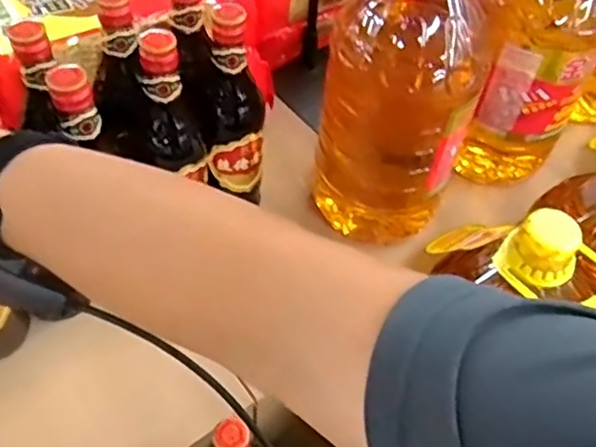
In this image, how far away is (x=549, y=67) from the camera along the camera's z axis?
2.096 ft

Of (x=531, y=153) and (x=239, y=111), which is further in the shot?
(x=531, y=153)

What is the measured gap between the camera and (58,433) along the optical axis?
58.2cm

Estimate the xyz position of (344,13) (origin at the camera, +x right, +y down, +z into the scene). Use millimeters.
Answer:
(45, -201, 610)

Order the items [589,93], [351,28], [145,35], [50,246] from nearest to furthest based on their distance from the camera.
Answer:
[50,246] → [145,35] → [351,28] → [589,93]

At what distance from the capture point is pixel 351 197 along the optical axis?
2.182ft

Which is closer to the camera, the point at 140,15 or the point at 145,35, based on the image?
the point at 145,35

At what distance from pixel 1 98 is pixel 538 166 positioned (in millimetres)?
615

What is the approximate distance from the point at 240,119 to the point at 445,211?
0.283m

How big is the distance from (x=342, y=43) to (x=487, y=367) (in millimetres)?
454

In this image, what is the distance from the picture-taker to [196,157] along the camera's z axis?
23.29 inches

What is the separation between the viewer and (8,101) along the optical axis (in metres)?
0.609

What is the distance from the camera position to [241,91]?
595 millimetres

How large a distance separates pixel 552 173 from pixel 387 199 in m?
0.279

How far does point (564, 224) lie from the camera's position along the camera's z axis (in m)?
0.546

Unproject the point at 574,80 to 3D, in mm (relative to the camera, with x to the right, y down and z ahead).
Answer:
(294, -151, 663)

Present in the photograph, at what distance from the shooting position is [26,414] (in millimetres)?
582

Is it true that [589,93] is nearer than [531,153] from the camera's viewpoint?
No

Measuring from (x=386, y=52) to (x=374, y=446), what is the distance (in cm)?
40.6

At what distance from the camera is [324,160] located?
0.661 metres

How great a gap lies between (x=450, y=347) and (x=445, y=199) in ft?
1.777

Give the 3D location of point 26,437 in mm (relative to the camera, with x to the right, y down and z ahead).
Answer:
(-247, 196, 577)

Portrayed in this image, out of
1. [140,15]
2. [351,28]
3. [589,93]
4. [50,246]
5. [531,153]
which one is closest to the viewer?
[50,246]
